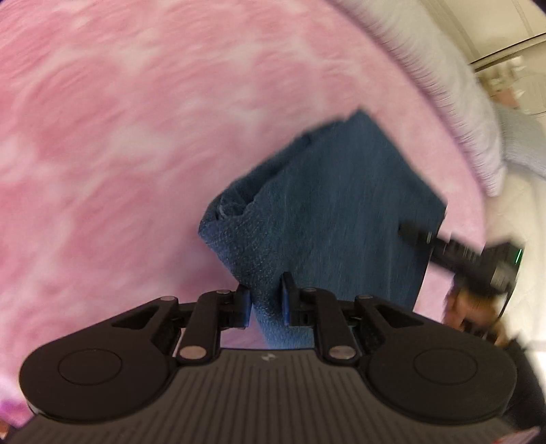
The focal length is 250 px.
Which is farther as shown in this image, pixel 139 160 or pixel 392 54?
pixel 392 54

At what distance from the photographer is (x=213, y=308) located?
0.087 m

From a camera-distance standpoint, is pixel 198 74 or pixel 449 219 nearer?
pixel 198 74

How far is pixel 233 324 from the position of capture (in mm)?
103

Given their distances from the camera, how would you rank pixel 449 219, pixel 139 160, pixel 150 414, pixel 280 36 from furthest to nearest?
pixel 449 219
pixel 280 36
pixel 139 160
pixel 150 414

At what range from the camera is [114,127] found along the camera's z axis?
205 millimetres

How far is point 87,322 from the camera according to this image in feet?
0.536

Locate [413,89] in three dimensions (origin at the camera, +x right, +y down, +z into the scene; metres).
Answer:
(0.401, -0.372, 0.559)

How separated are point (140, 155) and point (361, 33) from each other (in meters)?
0.607

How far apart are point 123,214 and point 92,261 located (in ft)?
0.168

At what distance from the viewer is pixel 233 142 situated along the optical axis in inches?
10.55

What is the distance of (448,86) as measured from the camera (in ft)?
1.727

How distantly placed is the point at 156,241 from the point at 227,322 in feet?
0.457

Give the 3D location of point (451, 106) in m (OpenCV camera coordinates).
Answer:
(0.554, -0.352, 0.568)

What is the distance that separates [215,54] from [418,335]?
0.347 meters

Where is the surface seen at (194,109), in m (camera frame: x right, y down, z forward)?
(-0.084, -0.124, 0.251)

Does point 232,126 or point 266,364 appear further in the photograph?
point 232,126

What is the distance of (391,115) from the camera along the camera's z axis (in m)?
0.457

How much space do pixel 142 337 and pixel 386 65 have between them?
2.288 feet

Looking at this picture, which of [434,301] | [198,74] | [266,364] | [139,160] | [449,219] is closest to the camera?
[266,364]

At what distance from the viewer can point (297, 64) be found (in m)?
0.343

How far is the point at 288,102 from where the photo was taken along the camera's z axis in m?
0.316

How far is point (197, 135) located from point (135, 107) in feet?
0.250
